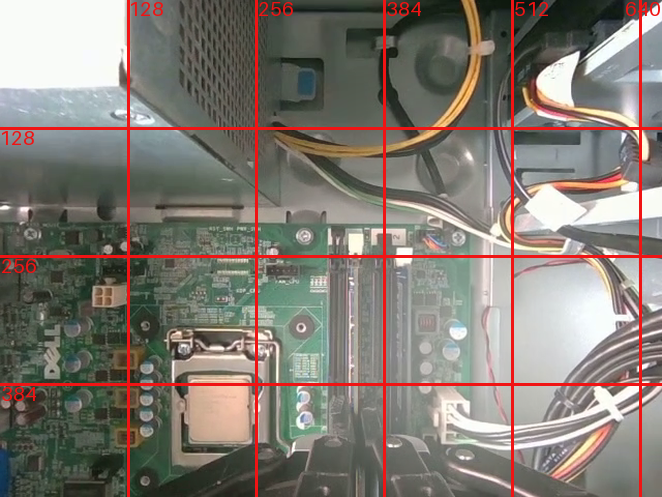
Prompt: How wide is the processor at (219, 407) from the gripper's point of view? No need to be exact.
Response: Approximately 3 cm

